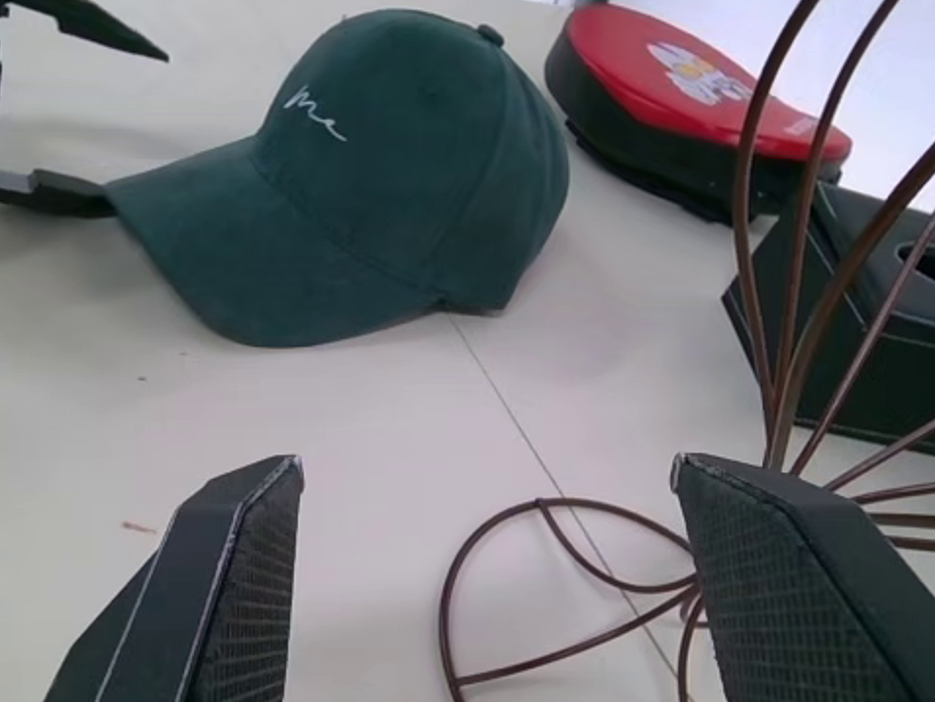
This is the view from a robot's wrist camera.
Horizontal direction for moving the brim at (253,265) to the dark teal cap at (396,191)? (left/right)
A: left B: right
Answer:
B
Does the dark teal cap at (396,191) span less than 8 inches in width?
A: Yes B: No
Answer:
A
